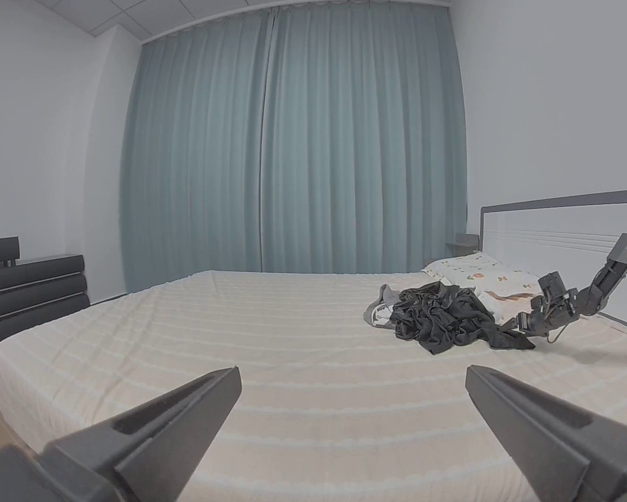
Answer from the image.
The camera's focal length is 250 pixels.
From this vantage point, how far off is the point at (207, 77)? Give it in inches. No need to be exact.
79 in
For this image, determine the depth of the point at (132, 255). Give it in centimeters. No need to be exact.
233 cm
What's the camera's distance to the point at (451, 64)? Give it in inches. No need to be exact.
64 in
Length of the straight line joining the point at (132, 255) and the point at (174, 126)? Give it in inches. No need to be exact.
54 in
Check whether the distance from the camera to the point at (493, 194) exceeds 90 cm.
yep
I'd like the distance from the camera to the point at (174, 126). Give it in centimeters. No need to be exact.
211 cm
